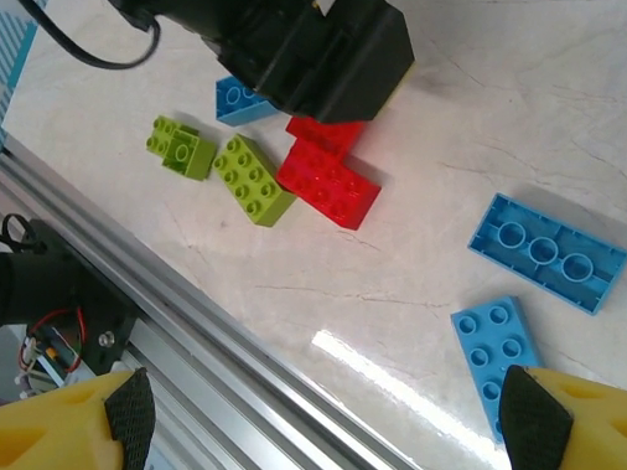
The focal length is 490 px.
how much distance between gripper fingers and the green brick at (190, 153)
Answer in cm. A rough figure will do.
About 31 cm.

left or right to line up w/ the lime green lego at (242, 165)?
Left.

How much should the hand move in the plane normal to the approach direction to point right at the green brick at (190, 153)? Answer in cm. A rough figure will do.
Left 10 cm, down 5 cm.

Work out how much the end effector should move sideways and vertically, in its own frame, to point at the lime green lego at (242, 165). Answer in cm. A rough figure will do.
Left 5 cm, down 5 cm.

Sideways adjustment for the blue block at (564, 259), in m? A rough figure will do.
Right 0.11 m.

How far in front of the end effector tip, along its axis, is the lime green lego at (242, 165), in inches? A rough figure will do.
About 10 in.

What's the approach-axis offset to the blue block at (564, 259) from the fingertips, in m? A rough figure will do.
About 0.12 m.

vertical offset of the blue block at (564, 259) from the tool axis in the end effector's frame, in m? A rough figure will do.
Down 0.04 m.

